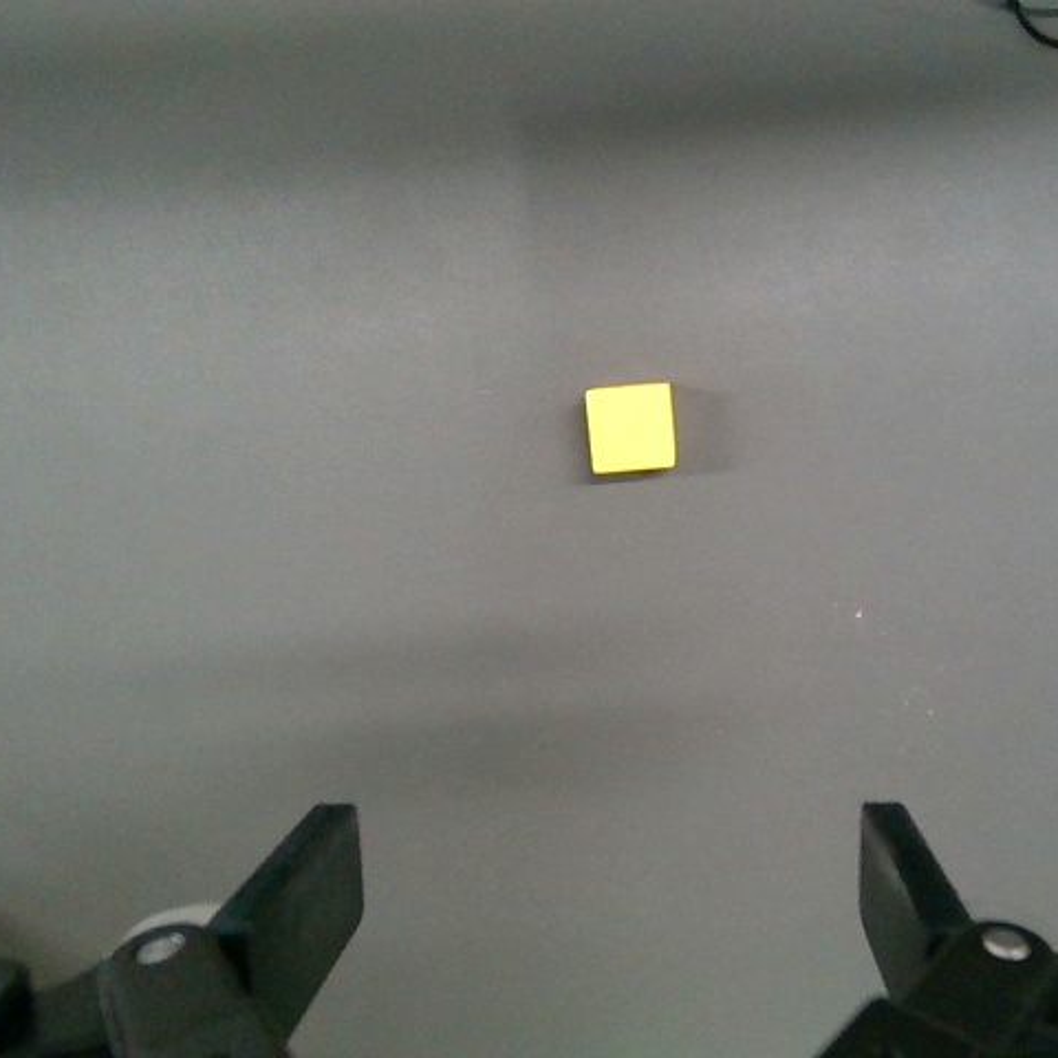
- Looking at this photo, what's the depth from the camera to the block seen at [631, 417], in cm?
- 51.3 cm from the camera.
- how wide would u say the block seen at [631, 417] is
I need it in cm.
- It measures about 5.0 cm.
